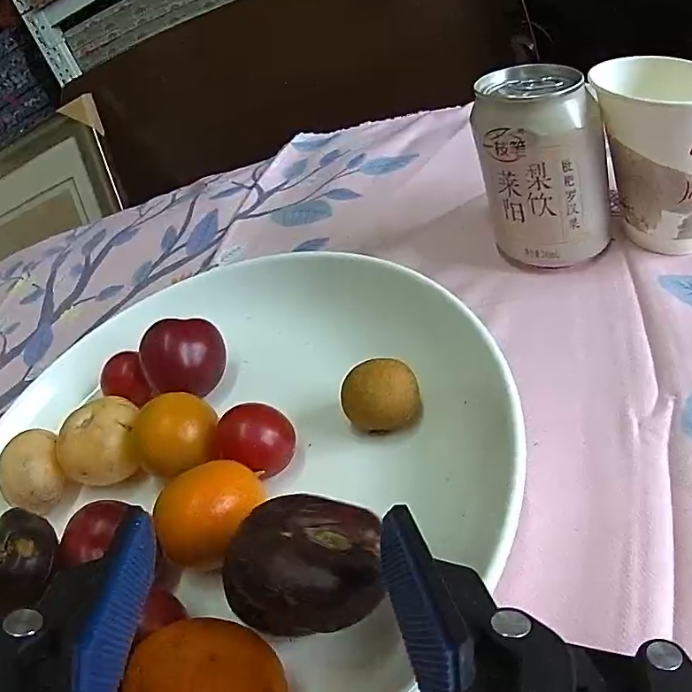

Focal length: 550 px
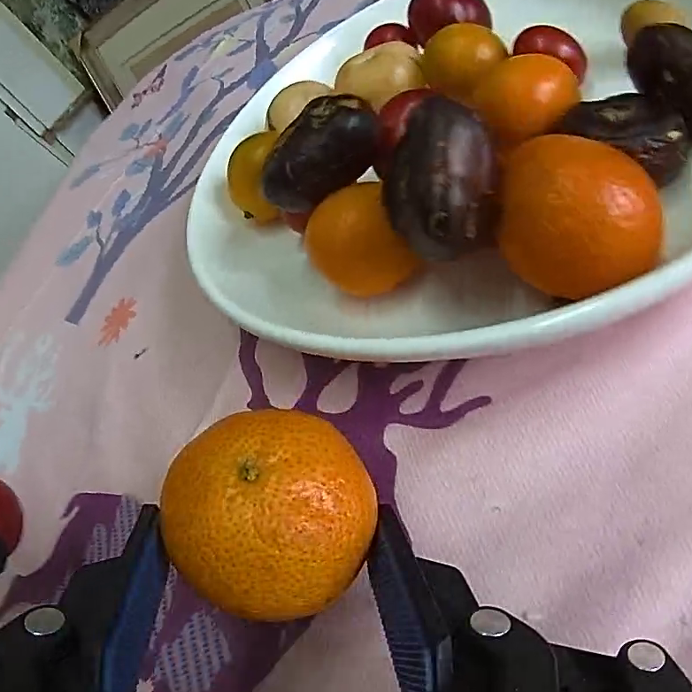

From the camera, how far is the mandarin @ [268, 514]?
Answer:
Somewhere near 104 millimeters.
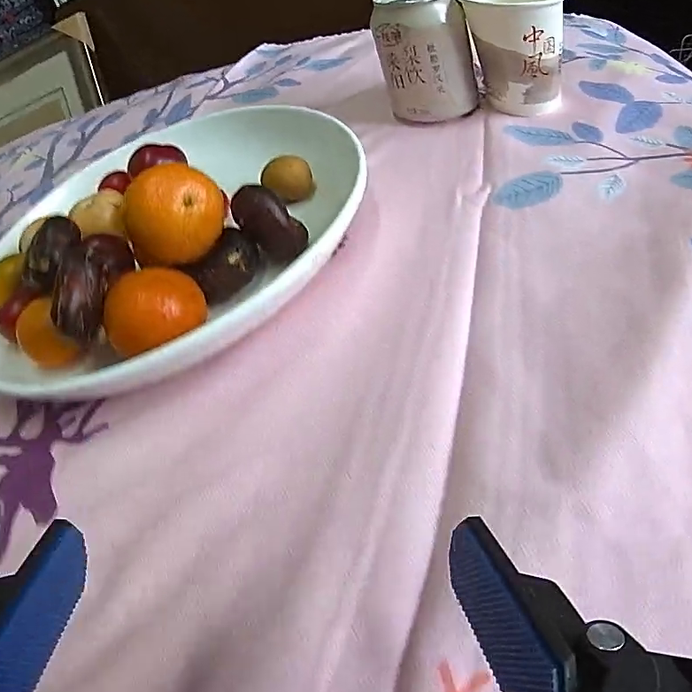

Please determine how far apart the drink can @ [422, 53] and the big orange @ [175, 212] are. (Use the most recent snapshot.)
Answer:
Roughly 204 millimeters.
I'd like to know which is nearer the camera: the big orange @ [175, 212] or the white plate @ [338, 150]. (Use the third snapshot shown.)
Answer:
The big orange is nearer.
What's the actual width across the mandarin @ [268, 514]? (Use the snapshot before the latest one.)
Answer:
Something like 45 millimeters.
